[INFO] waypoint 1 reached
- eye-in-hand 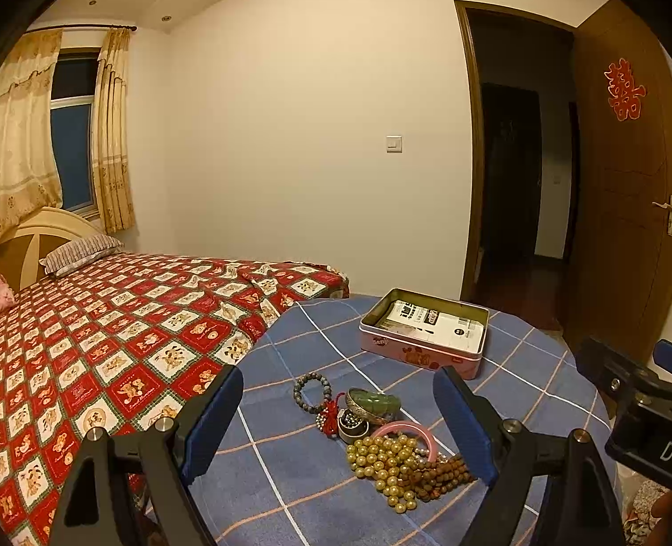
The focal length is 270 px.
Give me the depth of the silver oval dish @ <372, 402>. approx. 279 mm
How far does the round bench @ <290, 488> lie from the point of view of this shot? approx. 202 mm
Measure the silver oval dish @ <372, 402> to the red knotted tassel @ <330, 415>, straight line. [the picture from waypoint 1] approx. 52 mm
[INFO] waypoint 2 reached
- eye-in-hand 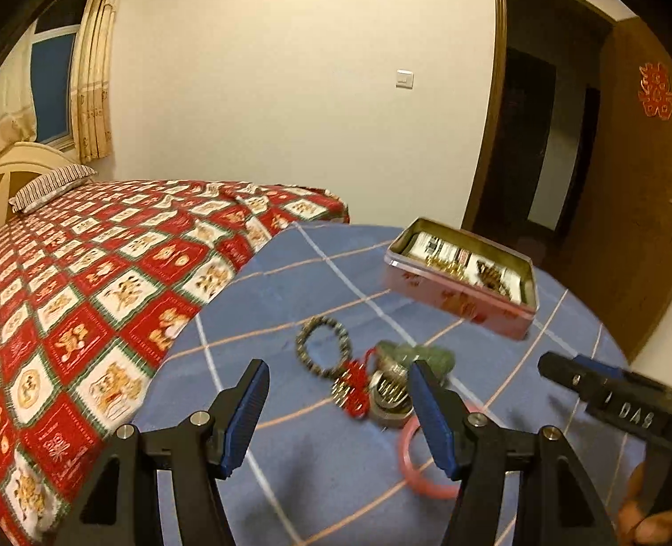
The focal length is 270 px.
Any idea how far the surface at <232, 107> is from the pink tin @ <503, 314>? approx. 1822 mm
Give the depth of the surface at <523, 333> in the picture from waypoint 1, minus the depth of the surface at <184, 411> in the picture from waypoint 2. 258 mm
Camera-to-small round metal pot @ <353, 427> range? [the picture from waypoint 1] approx. 265 mm
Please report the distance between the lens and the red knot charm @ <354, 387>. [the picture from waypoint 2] approx. 196 mm
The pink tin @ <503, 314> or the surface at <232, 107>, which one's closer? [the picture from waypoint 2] the pink tin @ <503, 314>
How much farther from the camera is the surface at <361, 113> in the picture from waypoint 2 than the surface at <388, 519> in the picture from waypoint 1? 1103 mm
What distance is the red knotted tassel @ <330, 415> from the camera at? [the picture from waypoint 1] approx. 288 mm
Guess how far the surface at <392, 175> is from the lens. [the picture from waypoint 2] approx. 1402 mm
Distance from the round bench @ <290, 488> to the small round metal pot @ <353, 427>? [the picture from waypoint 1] approx. 98 mm
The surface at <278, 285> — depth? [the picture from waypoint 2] approx. 310 mm
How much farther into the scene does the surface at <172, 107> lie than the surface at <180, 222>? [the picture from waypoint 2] approx. 1062 mm
